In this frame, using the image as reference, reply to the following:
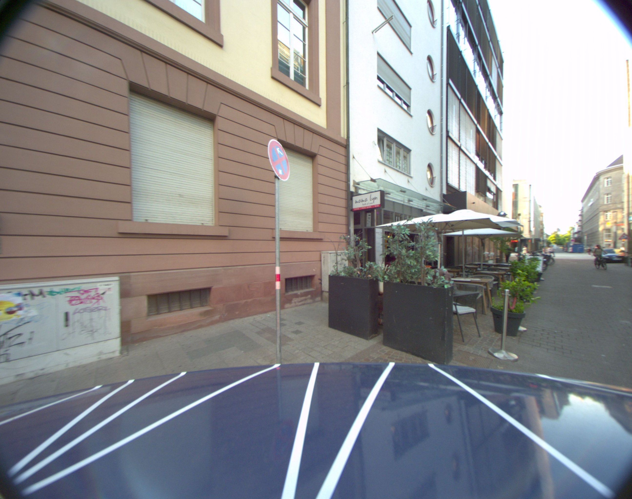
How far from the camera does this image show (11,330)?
2.47m

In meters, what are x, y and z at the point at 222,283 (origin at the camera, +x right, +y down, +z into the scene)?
(-1.84, 0.63, 4.33)

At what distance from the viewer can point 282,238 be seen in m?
5.27

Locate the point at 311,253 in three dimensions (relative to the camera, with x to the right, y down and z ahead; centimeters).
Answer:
(-15, 4, 598)

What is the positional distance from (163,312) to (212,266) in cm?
109

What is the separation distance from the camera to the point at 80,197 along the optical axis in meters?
3.07

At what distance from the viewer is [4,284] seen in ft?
8.69

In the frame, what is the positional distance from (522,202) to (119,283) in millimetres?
71547

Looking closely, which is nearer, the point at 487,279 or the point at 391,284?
the point at 391,284

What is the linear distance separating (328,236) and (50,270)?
523 cm

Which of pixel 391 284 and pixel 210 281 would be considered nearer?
pixel 391 284

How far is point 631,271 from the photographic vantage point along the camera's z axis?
14425 millimetres

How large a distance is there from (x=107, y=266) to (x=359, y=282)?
12.7 feet

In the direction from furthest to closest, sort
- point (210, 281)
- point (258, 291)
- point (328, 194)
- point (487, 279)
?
point (487, 279), point (328, 194), point (258, 291), point (210, 281)

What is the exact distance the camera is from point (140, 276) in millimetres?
3509

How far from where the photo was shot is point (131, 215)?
3.62 metres

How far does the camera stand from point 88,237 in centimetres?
313

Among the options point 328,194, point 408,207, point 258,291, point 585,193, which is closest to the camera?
point 258,291

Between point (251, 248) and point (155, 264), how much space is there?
1709 mm

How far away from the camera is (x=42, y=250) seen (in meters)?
2.86

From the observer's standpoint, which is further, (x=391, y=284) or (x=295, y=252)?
(x=295, y=252)

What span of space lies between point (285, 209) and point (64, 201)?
3767mm

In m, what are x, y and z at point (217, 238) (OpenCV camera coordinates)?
(-1.92, -0.26, 4.26)
